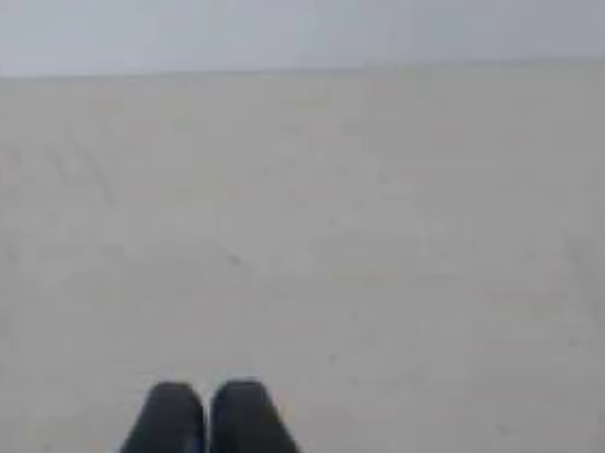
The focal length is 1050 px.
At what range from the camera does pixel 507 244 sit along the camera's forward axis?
0.504 metres

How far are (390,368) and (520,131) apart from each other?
224 mm

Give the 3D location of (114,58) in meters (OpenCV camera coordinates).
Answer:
(-0.125, -0.112, 0.690)

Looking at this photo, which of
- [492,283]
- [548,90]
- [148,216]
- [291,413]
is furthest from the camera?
[548,90]

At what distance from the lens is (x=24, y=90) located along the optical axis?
0.686 meters

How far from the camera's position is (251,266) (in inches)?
19.54

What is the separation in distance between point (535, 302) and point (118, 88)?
0.332 m

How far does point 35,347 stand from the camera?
1.478 ft

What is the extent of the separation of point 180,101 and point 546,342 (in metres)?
0.308

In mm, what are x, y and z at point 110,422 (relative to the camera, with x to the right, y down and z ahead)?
(-75, 76, 408)

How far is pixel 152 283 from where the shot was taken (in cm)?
48.8

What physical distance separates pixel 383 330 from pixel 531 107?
9.24 inches

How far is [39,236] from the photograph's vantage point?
1.735ft

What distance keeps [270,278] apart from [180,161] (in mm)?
132

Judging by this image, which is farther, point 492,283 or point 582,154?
point 582,154

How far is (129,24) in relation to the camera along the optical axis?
67.6 cm

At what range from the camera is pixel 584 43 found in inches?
26.49

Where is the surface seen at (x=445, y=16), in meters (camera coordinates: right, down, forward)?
(0.090, -0.132, 0.665)

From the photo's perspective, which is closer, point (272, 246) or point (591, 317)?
point (591, 317)

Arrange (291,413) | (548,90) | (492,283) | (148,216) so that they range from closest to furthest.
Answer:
(291,413) → (492,283) → (148,216) → (548,90)

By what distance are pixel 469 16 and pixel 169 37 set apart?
7.53 inches

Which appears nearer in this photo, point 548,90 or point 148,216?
point 148,216

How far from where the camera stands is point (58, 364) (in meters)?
0.440
